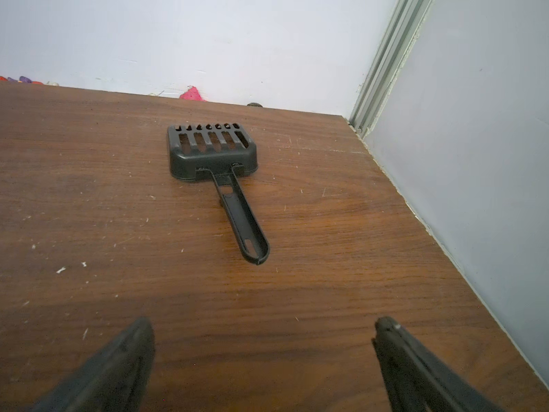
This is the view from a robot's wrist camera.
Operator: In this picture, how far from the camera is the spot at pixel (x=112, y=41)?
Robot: Around 33.4 cm.
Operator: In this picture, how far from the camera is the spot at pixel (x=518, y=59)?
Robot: Around 25.8 cm.
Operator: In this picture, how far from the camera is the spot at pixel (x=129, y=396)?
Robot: Around 8.3 cm.
